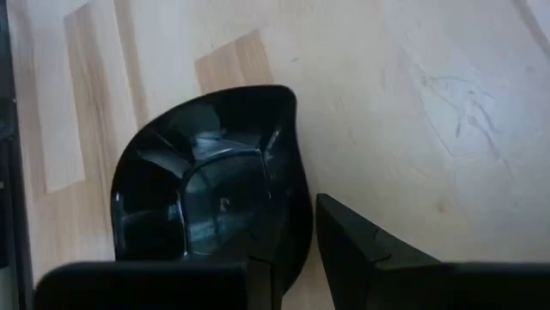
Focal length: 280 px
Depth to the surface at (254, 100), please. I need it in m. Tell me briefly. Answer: The z-distance from the camera to the surface at (254, 100) is 0.11 metres.
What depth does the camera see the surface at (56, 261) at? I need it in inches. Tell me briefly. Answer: From the viewpoint of this photo, the surface at (56, 261) is 7 inches away.
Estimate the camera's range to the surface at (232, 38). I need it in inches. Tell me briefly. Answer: The surface at (232, 38) has a depth from the camera of 5 inches.
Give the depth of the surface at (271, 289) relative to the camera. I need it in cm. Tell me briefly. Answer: The depth of the surface at (271, 289) is 6 centimetres.
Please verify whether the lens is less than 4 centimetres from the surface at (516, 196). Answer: No
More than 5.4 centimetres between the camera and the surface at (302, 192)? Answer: Yes
